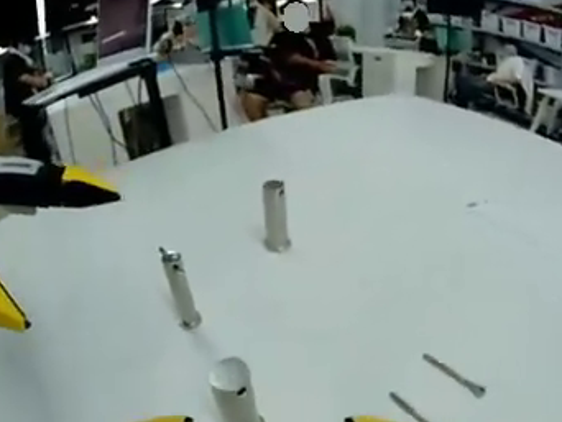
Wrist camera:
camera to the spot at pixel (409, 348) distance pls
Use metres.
0.219 metres
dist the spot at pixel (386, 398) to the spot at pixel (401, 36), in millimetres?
4768 millimetres
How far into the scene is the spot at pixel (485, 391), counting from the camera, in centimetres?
17.9 centimetres
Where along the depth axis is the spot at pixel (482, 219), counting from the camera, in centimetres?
36.8 centimetres
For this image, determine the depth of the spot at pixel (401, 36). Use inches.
157.0 inches
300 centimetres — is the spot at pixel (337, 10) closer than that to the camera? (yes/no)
no
